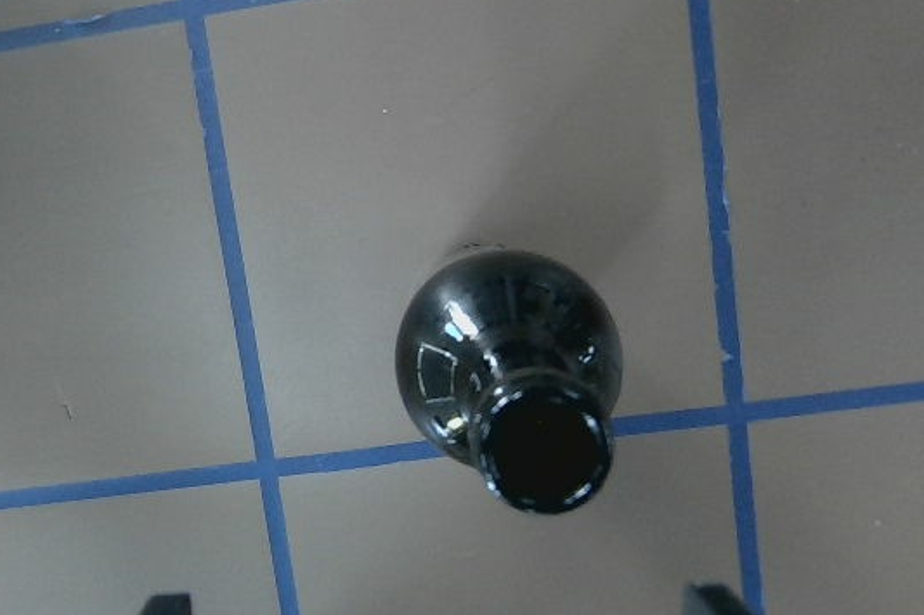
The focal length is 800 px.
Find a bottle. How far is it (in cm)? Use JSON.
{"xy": [533, 317], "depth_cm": 23.0}
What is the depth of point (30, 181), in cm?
41.4
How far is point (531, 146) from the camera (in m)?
0.392
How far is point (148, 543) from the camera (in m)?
0.435
